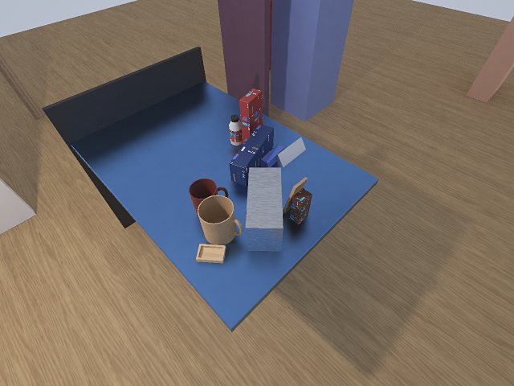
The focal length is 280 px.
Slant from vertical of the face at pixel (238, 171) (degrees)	0
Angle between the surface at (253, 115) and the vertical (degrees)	0
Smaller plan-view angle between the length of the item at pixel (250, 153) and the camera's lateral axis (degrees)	64
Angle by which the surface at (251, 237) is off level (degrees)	90
